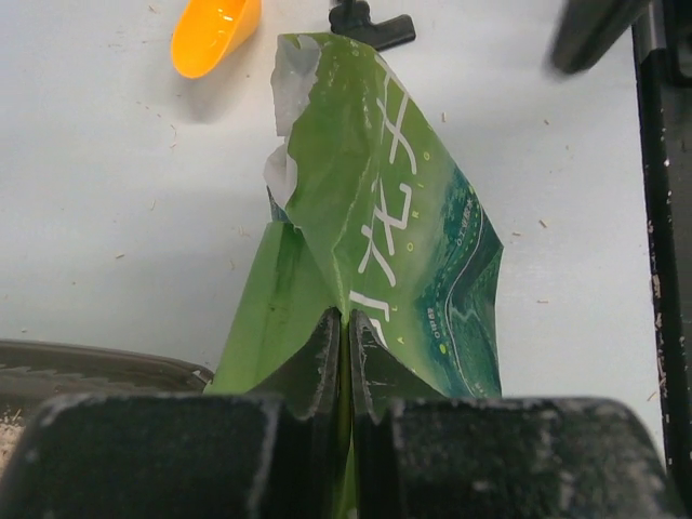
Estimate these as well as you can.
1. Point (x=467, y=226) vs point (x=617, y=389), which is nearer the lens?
Point (x=467, y=226), by the look of it.
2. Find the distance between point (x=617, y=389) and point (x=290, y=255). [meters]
Looks like 0.267 m.
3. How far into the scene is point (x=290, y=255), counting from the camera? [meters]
About 0.182 m from the camera.
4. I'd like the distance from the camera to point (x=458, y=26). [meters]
Estimated at 0.373 m.
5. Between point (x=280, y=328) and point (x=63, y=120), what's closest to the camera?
The nearer one is point (x=280, y=328).
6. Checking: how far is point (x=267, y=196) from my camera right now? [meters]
Estimated at 0.365 m.
